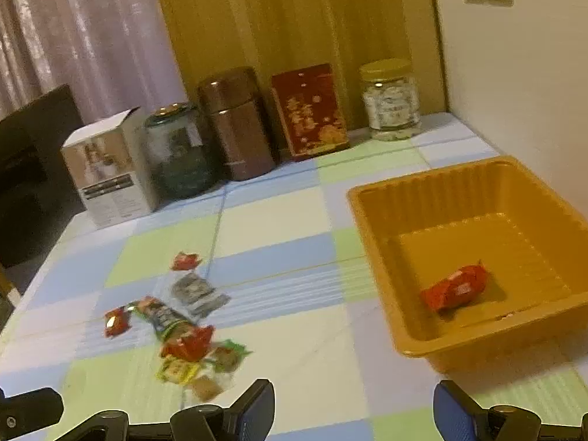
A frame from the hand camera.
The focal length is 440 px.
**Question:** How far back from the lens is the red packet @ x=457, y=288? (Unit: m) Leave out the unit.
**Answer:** 0.393

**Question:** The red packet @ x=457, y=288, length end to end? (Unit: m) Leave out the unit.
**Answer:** 0.064

